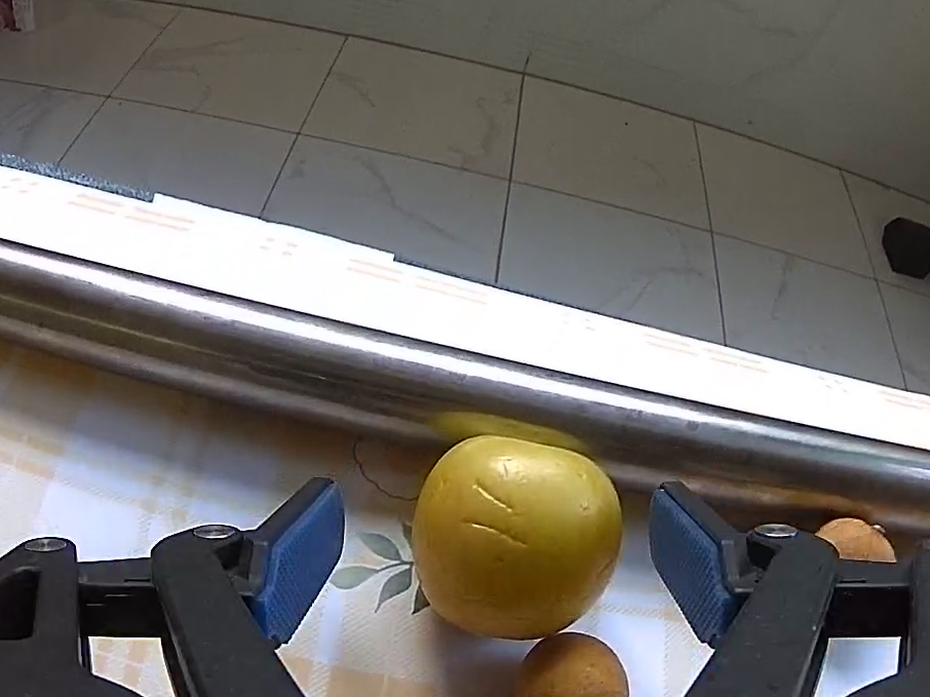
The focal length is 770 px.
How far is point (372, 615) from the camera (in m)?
0.168
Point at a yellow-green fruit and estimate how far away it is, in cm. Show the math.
Pixel: (516, 526)
Opposite edges: (413, 517), (614, 563)
Size in the image = √((614 − 413)² + (563 − 517)²) = 206 px
True size ≈ 4.3 cm
Distance = focal length × true size / size in the image = 770 × 4.3 / 206 = 16.1 cm
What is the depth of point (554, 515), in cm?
14.9
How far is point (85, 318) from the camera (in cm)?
17.9
